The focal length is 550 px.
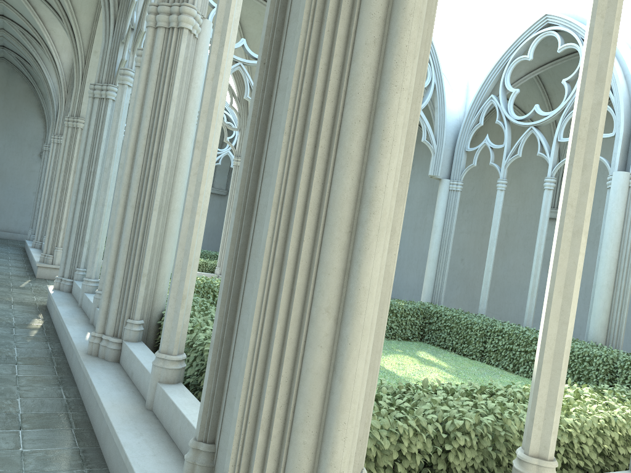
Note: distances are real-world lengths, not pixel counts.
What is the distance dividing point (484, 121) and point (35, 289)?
14904 mm

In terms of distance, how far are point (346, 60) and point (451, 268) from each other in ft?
58.5

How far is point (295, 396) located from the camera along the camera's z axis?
89.4 inches

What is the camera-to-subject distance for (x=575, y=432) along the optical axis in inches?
156

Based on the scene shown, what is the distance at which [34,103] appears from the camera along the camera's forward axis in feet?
80.3

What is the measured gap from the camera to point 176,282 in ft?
14.2

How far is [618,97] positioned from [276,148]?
10.0 metres

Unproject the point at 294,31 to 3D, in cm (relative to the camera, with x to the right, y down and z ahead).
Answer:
(-10, -97, 258)

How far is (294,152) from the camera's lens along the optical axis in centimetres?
231

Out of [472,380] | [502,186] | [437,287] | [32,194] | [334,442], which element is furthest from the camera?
[32,194]

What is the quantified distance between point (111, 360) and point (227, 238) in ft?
34.5

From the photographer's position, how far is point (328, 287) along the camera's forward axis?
7.37 feet

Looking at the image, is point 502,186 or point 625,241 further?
point 502,186

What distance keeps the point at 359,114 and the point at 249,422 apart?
136 centimetres

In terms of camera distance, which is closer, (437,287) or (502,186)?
(502,186)

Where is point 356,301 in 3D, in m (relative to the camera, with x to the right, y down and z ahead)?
(0.17, 0.26, 2.21)

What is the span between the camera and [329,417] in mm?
2227

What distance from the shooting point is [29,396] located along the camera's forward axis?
5143mm

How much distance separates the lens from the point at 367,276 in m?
2.22

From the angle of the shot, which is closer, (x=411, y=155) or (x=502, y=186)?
(x=411, y=155)

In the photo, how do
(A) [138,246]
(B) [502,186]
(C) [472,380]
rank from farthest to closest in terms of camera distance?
(B) [502,186], (C) [472,380], (A) [138,246]

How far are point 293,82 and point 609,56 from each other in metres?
2.12

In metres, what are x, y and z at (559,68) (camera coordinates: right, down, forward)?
(6.57, -4.52, 14.70)
